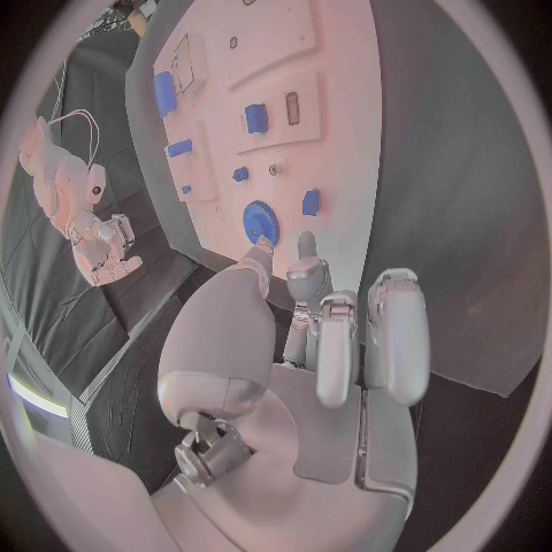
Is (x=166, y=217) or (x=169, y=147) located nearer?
(x=169, y=147)

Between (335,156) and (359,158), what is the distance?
0.023 meters

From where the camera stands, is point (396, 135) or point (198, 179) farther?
point (198, 179)

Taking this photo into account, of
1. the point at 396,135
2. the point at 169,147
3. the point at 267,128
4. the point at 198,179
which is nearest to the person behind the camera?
the point at 396,135

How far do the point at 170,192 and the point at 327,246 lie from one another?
436 mm

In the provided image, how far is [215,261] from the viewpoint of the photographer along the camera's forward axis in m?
0.379

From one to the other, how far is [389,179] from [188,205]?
0.391m

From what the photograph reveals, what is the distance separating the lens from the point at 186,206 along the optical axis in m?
0.331

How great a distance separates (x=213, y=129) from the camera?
171 mm

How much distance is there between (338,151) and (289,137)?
1.91 inches

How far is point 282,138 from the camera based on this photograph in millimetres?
131

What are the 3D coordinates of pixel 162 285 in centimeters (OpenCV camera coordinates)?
(-95.3, 5.0, 106.7)

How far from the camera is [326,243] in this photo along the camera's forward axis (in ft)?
0.579

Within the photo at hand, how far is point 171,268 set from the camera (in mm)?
1125

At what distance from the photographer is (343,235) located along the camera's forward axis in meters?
0.159

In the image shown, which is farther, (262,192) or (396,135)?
(262,192)

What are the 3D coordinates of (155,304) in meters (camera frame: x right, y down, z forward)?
(-0.980, 0.167, 1.005)

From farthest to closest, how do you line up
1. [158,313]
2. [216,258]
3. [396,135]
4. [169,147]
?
[158,313]
[216,258]
[169,147]
[396,135]

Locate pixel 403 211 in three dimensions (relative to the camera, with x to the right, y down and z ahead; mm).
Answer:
(117, -51, 113)

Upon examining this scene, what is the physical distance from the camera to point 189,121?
0.182 metres

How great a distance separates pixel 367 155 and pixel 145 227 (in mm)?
1240

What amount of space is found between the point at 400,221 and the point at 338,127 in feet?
0.299

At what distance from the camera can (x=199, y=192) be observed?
248 mm
